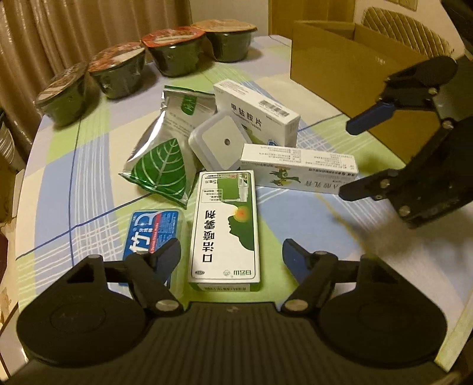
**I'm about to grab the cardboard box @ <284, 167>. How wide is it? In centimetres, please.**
4.5

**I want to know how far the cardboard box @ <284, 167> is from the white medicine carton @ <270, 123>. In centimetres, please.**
4.9

